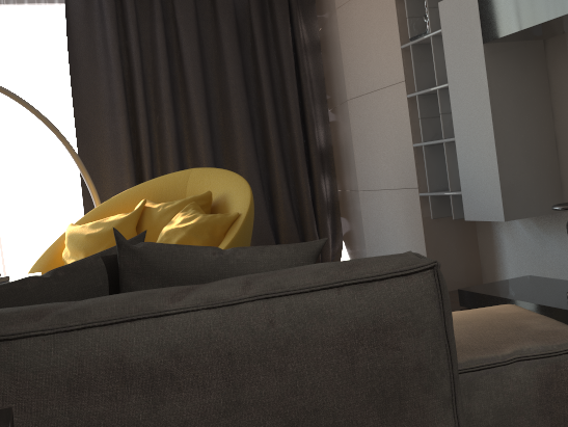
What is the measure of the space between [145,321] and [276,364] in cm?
26

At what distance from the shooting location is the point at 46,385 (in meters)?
1.77

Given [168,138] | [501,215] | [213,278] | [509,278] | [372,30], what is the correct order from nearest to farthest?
[213,278], [501,215], [509,278], [372,30], [168,138]

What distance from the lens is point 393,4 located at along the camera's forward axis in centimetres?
585

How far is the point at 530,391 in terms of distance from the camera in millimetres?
2163

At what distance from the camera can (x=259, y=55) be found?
7745 mm

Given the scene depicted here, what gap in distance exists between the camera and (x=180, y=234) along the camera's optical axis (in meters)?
5.48

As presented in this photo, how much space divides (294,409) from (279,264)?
44cm

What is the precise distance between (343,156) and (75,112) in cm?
205

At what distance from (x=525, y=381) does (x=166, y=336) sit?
2.92ft

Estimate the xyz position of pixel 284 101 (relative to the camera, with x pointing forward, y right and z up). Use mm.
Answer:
(7907, 3, 957)

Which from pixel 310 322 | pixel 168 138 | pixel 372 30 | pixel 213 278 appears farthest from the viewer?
pixel 168 138

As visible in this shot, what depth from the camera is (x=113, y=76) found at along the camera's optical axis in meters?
7.35

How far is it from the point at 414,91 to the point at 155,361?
4332 mm

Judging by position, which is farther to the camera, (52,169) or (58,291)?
(52,169)

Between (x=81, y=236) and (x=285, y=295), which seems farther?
(x=81, y=236)

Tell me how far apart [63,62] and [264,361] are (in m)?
6.26

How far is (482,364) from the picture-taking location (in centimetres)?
217

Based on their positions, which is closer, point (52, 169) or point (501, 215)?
point (501, 215)

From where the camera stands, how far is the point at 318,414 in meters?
1.79

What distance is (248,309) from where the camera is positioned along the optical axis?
1820 millimetres

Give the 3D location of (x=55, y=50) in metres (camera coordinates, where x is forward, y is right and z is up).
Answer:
(7.65, -1.77, 1.29)

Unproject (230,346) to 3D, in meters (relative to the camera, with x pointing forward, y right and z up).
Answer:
(1.80, -0.10, -0.25)
